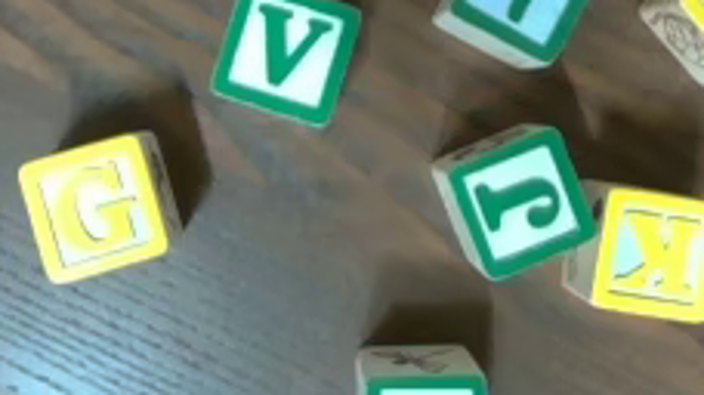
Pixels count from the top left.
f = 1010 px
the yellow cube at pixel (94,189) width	3.3 cm
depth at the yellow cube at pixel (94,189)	24.1 cm
